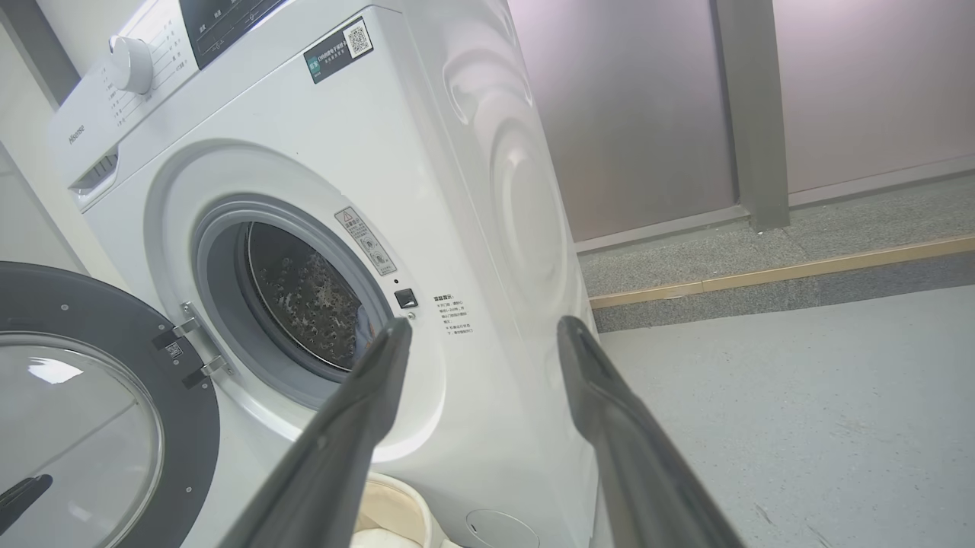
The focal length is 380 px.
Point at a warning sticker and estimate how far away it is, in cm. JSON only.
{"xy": [346, 215], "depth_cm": 38.4}
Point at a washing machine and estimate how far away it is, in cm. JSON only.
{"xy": [299, 145], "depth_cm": 35.1}
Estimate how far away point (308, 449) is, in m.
0.067
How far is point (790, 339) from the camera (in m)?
0.786
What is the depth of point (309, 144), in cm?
34.6
